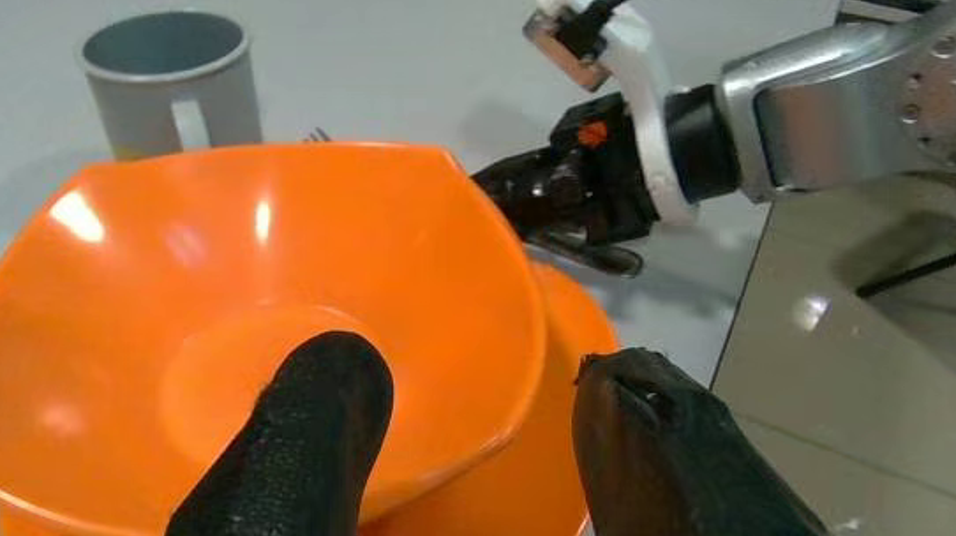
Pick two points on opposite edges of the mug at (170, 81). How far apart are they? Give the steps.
Real span ≈ 7.3 cm
Opposite edges: (92, 92), (251, 71)
Span in pixels = sqrt((251 - 92)^2 + (92 - 71)^2) = 160 px
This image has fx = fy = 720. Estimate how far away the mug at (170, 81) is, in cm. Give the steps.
Depth = focal length * real span / span in pixels = 720 * 7.3 / 160 = 32.9 cm
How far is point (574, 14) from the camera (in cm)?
26.7
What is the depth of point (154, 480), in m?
0.229
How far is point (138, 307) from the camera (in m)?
0.279
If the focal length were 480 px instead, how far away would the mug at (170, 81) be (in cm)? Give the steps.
Depth = focal length * real span / span in pixels = 480 * 7.3 / 160 = 21.9 cm
